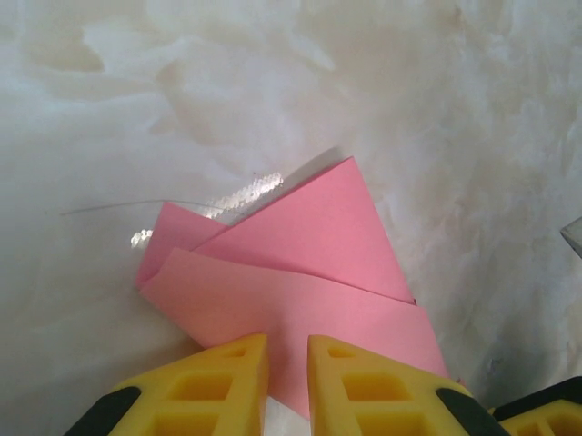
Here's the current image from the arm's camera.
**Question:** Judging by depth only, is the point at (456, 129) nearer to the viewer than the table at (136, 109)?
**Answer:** no

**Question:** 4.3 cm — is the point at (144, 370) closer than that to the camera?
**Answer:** no

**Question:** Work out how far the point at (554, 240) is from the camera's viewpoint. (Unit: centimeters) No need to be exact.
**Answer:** 19 cm

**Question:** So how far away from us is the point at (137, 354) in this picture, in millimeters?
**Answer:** 81 mm

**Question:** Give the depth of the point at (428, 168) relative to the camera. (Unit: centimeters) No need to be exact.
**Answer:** 14 cm

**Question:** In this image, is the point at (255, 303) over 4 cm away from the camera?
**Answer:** yes

